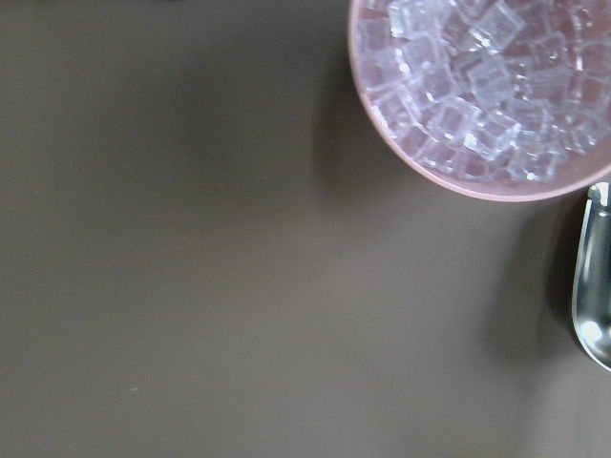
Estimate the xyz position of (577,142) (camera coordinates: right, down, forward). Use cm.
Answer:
(17.6, -5.5, 28.7)

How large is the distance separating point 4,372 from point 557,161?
1.476ft

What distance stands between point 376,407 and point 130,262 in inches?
9.33

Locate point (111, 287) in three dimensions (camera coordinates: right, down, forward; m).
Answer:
(-0.158, 0.048, 0.356)

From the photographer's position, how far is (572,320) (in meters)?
0.359

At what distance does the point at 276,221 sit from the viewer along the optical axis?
0.352m

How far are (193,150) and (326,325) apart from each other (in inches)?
6.97

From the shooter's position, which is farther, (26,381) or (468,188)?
(26,381)

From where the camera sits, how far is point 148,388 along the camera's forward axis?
36.7 cm

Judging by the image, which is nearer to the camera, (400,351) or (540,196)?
(540,196)

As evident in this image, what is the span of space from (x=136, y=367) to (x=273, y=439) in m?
0.130

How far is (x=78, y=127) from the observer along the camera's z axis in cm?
34.0

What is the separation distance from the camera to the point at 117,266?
35.4 cm

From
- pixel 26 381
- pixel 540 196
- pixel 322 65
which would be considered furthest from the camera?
pixel 26 381

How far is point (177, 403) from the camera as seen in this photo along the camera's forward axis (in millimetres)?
369

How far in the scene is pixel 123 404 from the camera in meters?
0.368

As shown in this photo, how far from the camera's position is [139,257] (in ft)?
1.159

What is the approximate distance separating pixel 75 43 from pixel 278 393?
31.8cm

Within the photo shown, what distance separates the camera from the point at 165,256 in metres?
0.354

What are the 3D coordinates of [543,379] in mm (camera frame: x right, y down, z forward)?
(201, 129, 374)

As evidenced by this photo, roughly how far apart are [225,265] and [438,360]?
0.194 metres

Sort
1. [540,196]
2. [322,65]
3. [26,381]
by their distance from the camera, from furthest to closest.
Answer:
1. [26,381]
2. [322,65]
3. [540,196]

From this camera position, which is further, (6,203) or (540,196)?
(6,203)
